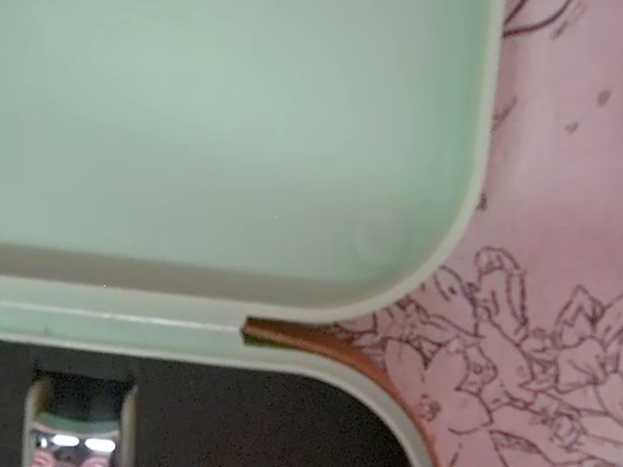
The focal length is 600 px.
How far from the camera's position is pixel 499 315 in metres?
0.108

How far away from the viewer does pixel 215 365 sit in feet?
0.298

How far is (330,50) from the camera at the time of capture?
104mm

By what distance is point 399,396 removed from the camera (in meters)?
0.099

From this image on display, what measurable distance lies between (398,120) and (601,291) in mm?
45

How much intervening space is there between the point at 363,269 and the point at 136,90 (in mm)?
47

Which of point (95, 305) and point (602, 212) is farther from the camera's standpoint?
point (602, 212)

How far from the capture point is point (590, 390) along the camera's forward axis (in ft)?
0.357

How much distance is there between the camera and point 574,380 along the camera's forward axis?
10.9 centimetres

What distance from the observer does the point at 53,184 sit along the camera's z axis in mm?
101

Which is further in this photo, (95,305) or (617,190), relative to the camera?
(617,190)

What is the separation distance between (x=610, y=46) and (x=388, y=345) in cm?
5.8

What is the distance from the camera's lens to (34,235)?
10.1 cm

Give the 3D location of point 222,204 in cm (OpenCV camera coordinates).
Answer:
(-1.6, -0.4, 10.3)

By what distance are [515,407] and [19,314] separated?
8.6 centimetres

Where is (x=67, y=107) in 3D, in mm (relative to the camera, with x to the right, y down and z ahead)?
(-41, -19, 100)

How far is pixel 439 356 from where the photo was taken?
0.353 feet

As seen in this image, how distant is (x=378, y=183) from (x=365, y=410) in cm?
3.6

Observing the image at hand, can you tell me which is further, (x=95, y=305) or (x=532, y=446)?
(x=532, y=446)

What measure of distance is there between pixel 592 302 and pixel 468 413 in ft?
0.091

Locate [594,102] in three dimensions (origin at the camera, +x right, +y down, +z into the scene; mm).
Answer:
(46, -19, 108)
